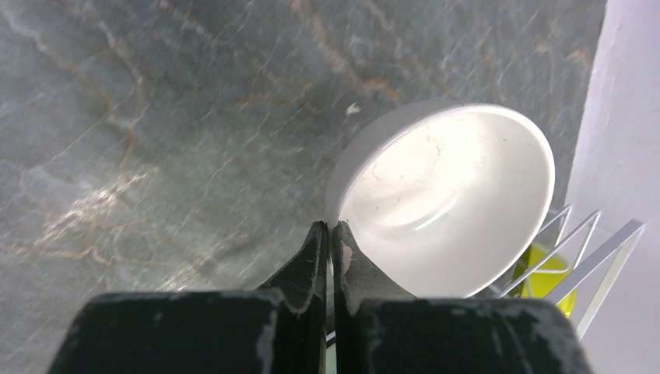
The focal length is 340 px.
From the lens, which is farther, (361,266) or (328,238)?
(328,238)

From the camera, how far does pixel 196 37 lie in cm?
15.0

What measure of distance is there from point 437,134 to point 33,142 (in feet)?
0.572

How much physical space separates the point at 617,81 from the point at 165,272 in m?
0.522

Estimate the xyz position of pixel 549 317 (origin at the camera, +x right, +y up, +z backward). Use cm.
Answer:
(2.1, -1.3, -3.3)

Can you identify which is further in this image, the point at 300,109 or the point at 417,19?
the point at 417,19

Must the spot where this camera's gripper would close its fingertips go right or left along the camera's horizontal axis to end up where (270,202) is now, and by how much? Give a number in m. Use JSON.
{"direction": "left", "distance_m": 0.039}

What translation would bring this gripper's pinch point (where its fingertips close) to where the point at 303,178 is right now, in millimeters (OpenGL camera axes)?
(-18, 25, -68)

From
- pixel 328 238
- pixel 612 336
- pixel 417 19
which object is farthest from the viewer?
pixel 612 336

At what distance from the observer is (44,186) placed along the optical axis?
0.141m

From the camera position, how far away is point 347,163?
13.6 cm

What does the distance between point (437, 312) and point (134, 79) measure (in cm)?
15.7

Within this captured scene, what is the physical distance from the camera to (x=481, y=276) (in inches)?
7.02

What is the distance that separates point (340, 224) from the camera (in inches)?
5.31

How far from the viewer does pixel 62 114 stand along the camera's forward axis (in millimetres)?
134

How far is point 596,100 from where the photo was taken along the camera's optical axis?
0.436m

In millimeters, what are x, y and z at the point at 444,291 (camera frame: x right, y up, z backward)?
(58, -55, -179)

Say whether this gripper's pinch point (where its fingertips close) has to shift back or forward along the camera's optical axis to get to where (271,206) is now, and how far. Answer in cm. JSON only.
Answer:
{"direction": "forward", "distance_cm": 6.3}

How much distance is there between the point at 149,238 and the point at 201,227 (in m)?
0.027

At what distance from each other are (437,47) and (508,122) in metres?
0.118

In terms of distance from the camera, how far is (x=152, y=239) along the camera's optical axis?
0.581 ft

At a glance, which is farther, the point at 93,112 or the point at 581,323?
the point at 581,323

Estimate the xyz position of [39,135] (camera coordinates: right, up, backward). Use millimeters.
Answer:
(-118, 21, -133)

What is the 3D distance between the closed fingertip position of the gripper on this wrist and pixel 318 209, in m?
0.088

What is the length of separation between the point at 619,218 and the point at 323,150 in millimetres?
541

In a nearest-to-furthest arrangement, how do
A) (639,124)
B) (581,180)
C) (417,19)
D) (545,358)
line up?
(545,358)
(417,19)
(639,124)
(581,180)

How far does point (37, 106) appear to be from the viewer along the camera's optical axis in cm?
12.9
